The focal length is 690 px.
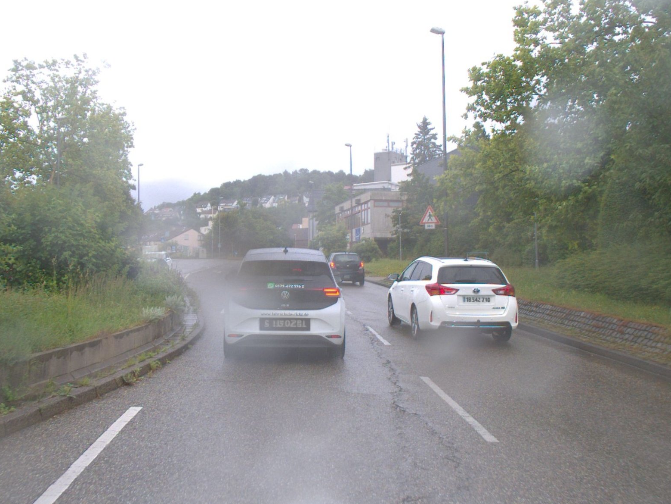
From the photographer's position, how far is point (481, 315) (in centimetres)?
1143

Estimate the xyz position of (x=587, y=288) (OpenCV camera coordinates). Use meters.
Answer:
(6.03, 0.82, 16.84)

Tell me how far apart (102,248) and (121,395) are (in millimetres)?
5813

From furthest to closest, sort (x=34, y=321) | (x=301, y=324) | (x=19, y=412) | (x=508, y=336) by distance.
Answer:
(x=508, y=336) > (x=301, y=324) > (x=34, y=321) > (x=19, y=412)

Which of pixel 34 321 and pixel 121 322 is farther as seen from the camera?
pixel 121 322

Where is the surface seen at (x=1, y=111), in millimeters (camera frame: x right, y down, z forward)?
(-25021, -10039, 51292)

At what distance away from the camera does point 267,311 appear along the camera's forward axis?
9.07 meters

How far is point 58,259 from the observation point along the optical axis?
12021 millimetres

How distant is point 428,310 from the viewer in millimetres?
11750

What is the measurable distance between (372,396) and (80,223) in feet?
24.2

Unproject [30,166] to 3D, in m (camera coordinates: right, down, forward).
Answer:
(-23.29, -6.21, 52.40)

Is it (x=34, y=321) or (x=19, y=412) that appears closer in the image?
(x=19, y=412)

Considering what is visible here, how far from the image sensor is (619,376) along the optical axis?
9120 millimetres

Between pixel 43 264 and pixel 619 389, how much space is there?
9.44m

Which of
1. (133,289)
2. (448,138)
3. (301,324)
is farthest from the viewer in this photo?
(448,138)

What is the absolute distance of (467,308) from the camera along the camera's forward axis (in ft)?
37.5

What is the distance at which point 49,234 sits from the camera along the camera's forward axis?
11.8 metres

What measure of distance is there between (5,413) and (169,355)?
363 cm

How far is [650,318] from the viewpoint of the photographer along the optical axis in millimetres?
11680

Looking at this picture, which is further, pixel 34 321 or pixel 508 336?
pixel 508 336

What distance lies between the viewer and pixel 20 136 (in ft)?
164

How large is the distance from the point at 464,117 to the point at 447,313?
13.2 m

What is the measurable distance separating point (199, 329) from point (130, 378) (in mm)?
4943
